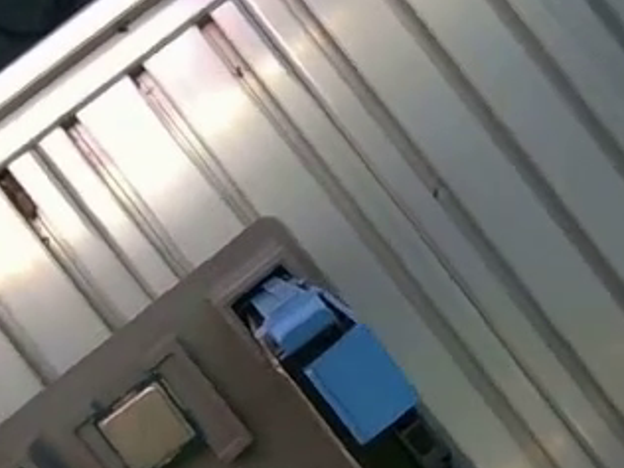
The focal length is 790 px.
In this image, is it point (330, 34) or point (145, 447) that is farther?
point (330, 34)

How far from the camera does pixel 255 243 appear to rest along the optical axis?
361 mm

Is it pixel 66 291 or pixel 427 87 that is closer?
pixel 66 291

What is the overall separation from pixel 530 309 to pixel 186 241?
167 millimetres

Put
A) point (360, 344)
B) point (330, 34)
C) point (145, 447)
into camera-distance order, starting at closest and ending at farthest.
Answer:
point (360, 344) < point (145, 447) < point (330, 34)

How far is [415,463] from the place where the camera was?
220 millimetres

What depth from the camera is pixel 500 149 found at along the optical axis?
0.389 m

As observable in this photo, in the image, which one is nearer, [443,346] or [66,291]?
[66,291]

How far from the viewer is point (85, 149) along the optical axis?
1.183 feet

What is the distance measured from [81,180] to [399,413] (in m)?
0.207

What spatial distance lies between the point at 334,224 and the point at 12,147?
15.5 centimetres

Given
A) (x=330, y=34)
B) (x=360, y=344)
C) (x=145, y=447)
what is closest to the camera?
(x=360, y=344)

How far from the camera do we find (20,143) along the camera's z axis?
354 millimetres

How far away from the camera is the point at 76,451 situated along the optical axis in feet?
1.133

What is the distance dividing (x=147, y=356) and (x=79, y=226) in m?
0.068

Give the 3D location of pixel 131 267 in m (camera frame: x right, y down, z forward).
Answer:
(-0.085, 0.016, 0.361)

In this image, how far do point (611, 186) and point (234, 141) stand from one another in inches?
7.21

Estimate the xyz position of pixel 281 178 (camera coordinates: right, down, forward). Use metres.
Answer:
(-0.015, -0.026, 0.370)

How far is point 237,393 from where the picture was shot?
358 mm

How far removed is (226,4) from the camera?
367 mm

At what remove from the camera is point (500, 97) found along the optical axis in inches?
15.18

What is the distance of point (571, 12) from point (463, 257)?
0.131m

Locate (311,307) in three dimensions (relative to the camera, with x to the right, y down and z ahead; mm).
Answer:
(-1, 19, 209)
